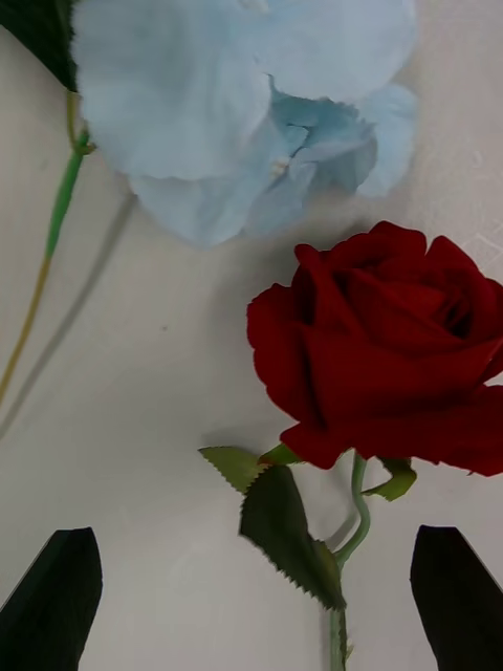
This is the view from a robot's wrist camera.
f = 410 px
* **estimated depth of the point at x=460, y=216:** 6 in.
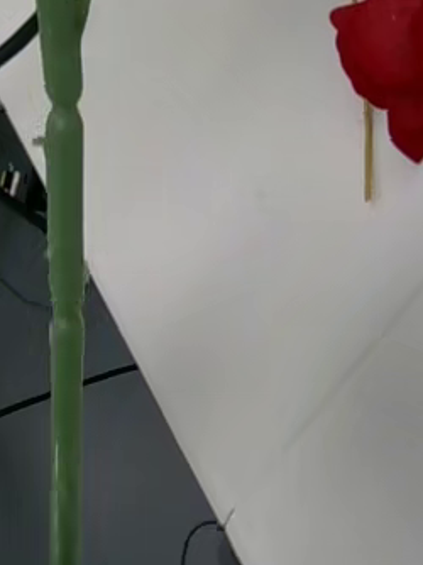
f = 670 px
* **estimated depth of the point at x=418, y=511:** 11 in.
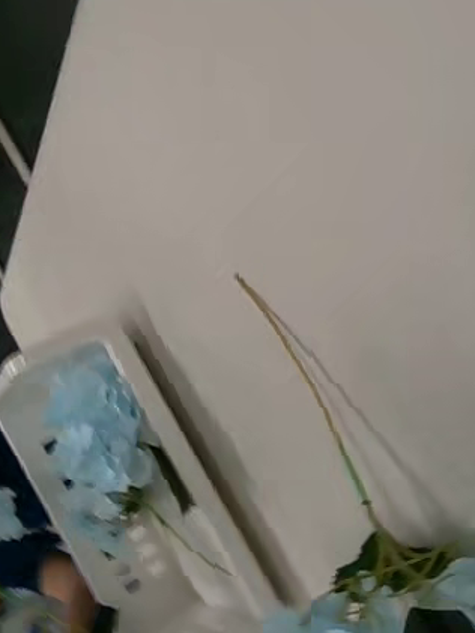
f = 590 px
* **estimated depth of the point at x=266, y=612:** 20 in.
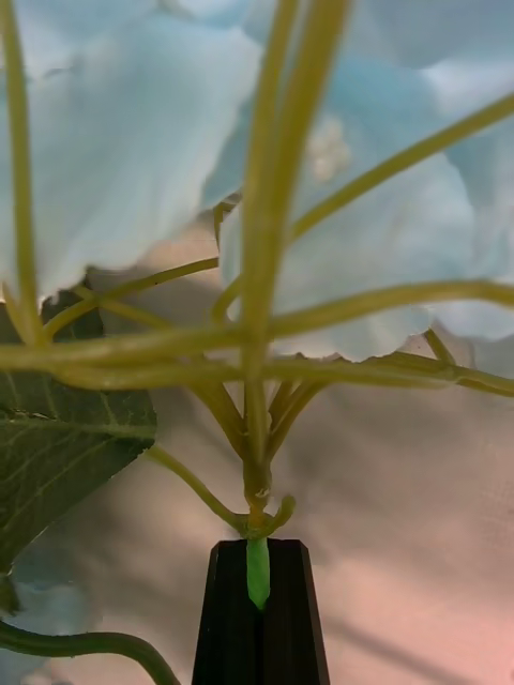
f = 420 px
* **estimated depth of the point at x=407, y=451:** 4 in.
